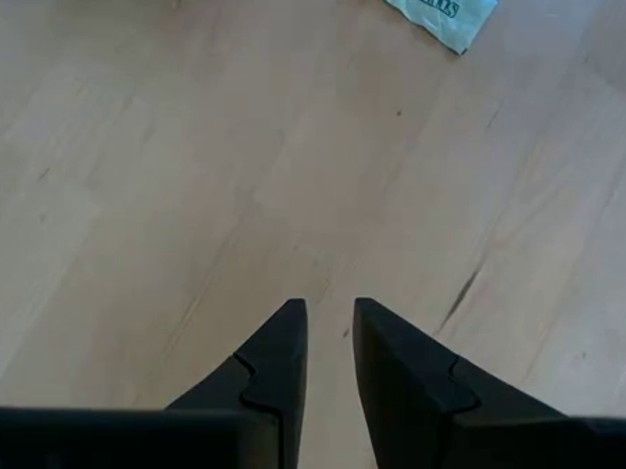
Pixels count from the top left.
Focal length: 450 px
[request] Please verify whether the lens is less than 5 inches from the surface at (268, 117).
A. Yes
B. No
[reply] B. No
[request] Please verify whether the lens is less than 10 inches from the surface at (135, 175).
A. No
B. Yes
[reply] B. Yes
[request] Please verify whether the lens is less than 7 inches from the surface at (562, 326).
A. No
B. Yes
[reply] A. No
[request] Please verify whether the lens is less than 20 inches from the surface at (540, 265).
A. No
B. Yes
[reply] B. Yes
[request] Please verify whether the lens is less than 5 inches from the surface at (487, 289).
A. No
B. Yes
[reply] A. No
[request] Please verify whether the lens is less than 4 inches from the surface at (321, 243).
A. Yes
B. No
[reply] B. No
